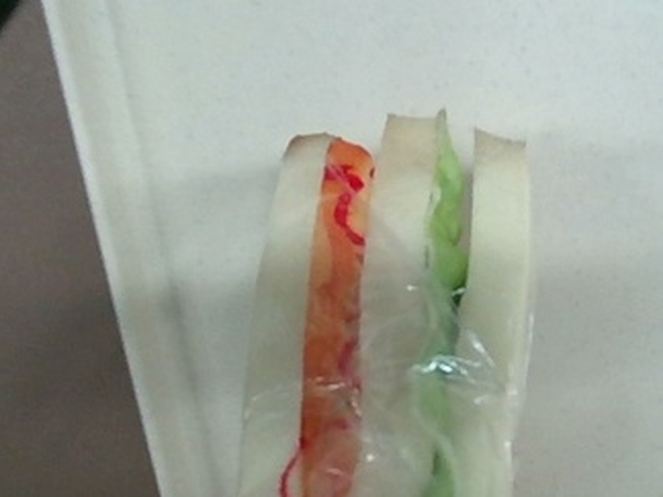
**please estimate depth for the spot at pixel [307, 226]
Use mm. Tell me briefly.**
Approximately 124 millimeters.

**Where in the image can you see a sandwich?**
[381, 473]

